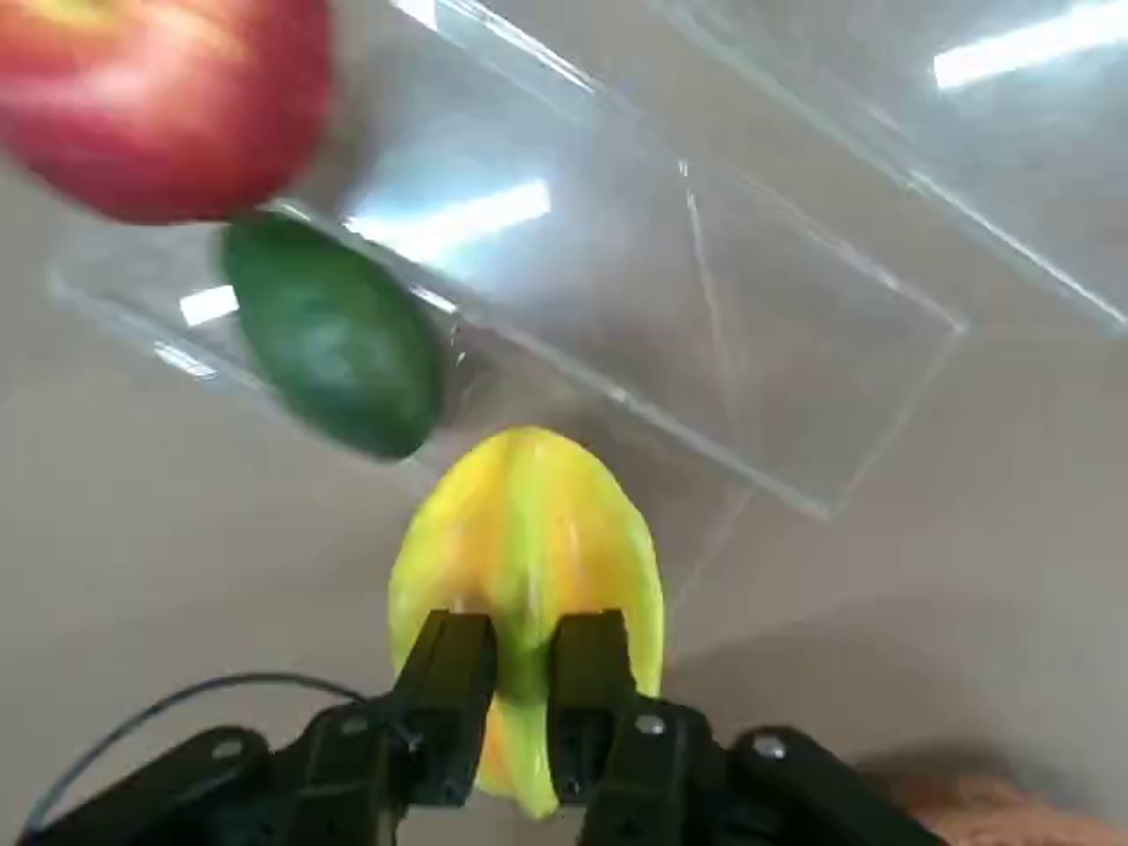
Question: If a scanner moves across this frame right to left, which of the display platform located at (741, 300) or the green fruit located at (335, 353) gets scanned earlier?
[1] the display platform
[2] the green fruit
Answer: [1] the display platform

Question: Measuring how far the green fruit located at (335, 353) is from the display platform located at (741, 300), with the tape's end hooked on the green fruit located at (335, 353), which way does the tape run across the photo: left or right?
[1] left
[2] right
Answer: [2] right

